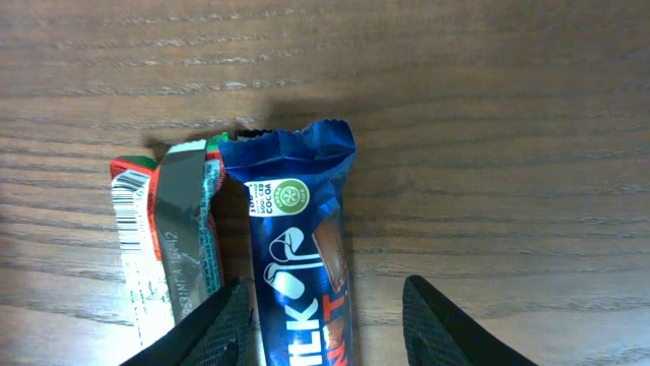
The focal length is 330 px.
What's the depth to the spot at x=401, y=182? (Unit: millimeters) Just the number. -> 111
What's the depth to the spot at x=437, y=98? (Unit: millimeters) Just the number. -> 108
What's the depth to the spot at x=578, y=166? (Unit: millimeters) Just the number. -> 108
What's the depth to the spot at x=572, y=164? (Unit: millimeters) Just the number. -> 108
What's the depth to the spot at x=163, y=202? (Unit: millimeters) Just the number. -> 93
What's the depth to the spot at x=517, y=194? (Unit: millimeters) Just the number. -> 110
